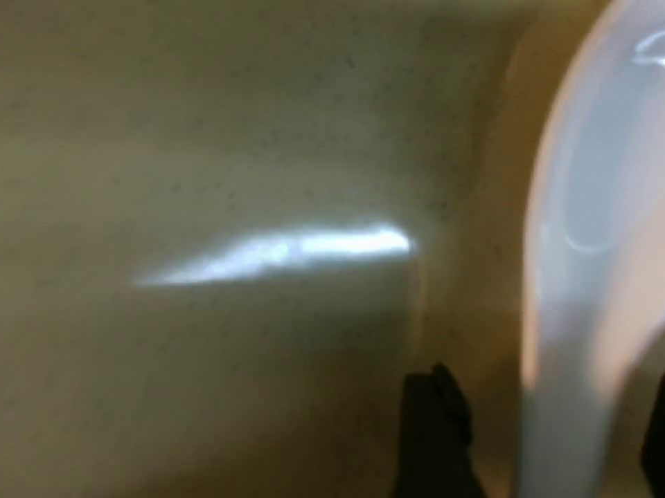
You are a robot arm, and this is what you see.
Give me the range from the camera to point <442, 303>. Use a full sentence. Answer: The depth of point <442, 303> is 12.2 centimetres.
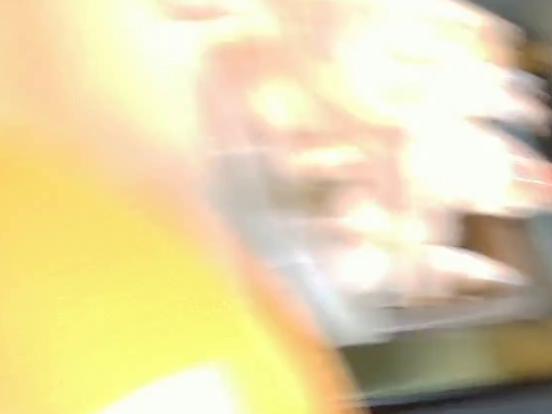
Give me the range from the camera to point <272, 12>. Use a full sentence. Answer: The depth of point <272, 12> is 48.6 centimetres.
